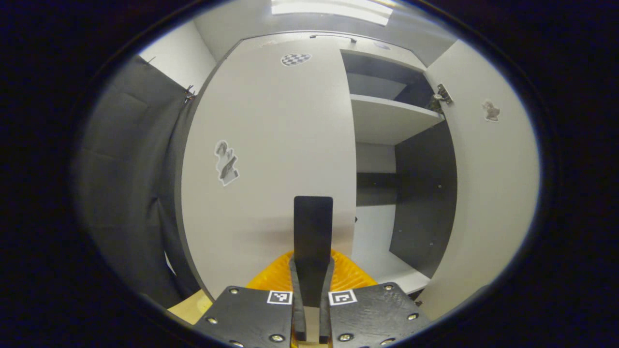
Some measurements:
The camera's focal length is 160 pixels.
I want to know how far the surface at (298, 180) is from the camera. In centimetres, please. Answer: 17 cm or so.
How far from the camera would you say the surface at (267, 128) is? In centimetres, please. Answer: 18 cm, roughly.
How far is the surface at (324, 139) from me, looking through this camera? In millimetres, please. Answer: 174 mm.
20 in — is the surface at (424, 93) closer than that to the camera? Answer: Yes
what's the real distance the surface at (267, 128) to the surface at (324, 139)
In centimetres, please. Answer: Around 7 cm, point to point.
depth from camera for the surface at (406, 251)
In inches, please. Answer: Approximately 14 in.
